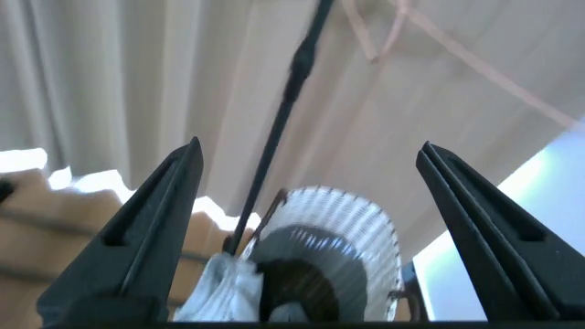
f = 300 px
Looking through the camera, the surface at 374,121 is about seventy-nine centimetres away.
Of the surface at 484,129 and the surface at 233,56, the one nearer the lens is the surface at 233,56.
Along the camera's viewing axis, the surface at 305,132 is eighty-two centimetres out.
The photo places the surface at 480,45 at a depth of sixty-five centimetres.
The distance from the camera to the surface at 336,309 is eighty-nine centimetres.
